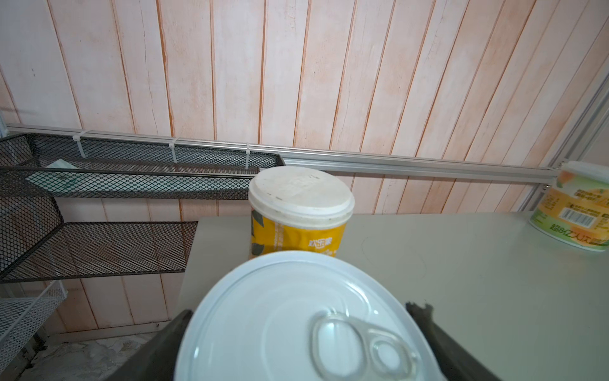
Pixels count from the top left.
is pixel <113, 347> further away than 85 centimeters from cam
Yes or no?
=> No
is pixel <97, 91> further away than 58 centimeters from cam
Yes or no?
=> No
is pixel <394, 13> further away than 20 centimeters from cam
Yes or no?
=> Yes
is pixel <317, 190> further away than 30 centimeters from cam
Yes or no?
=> No
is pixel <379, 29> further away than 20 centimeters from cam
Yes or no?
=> Yes
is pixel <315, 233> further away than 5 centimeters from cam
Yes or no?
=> Yes
